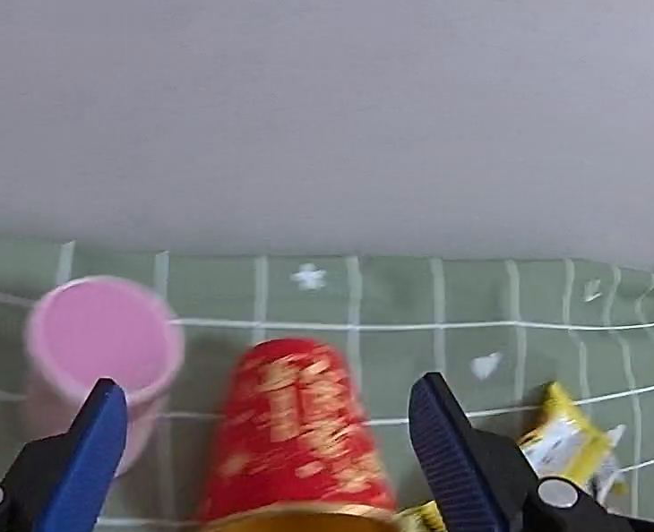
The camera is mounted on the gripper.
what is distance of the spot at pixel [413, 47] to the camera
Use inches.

8.6

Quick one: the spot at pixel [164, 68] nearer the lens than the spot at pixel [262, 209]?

yes

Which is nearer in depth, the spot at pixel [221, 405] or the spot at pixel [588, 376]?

spot at pixel [221, 405]

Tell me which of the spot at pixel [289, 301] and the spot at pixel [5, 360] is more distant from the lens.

spot at pixel [289, 301]

